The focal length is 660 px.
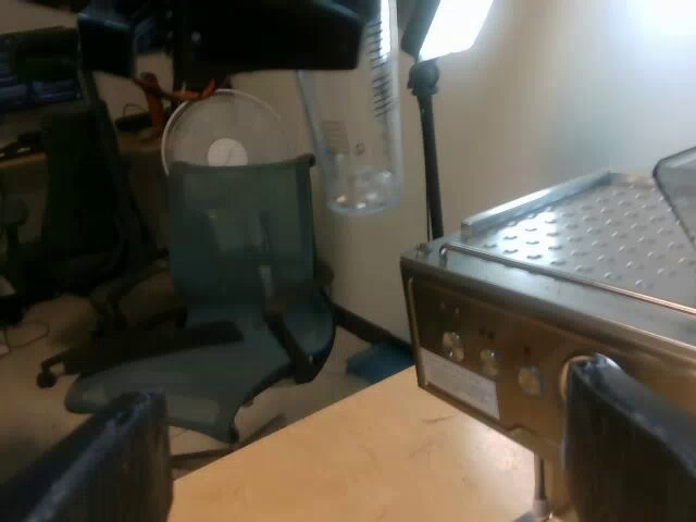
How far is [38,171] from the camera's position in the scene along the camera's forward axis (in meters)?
3.048

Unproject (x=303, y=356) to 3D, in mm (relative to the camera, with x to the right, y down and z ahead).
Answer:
(-124, 191, 1526)

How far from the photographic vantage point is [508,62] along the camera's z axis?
1.418 m

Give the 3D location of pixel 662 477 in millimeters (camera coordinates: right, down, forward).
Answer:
(37, 25, 81)

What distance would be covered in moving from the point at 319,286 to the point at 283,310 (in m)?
0.137

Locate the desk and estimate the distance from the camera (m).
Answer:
[359,457], 0.764 m

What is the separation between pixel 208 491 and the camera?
0.750 meters

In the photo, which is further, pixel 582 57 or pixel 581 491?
pixel 582 57

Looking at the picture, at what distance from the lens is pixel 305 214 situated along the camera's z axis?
164.2 centimetres

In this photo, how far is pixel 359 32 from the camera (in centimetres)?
27.2

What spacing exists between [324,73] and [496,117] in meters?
1.277

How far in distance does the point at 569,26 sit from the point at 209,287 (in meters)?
1.070

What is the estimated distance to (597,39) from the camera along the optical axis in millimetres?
1229

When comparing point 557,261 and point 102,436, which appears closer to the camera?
point 102,436

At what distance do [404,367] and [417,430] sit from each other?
1.509 meters

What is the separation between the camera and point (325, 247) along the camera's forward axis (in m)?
2.461

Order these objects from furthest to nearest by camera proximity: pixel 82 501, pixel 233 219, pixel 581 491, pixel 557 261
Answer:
1. pixel 233 219
2. pixel 557 261
3. pixel 581 491
4. pixel 82 501

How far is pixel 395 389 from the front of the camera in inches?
34.96
